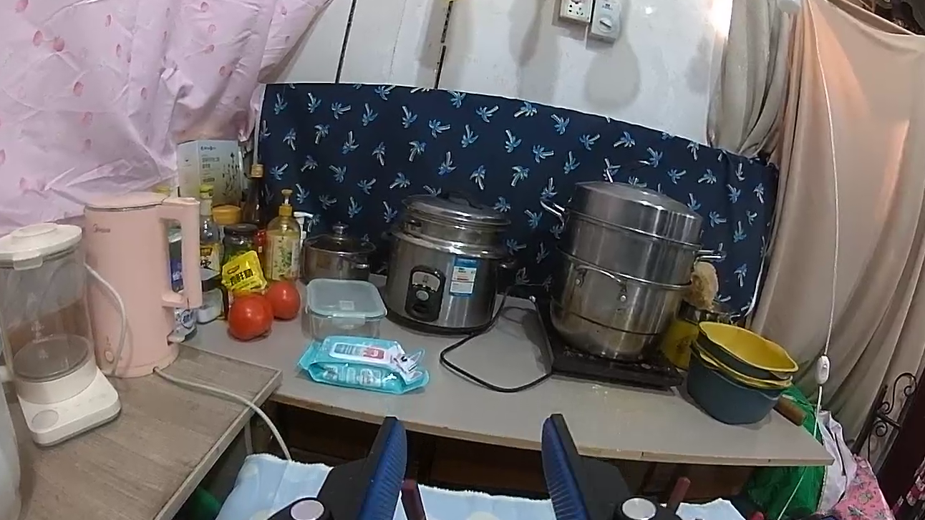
Give a pixel on a pink kettle, and its distance along the optical axis in centimetres. -> <135, 284>, 46.2 cm
Point to the rice cooker, then give the depth in centimetres. -> <447, 273>, 85.9 cm
Give the pixel coordinates of a wipes pack. -> <361, 362>
Find a steel steamer pot. Give the pixel, then the depth in centimetres. -> <626, 270>, 77.1 cm
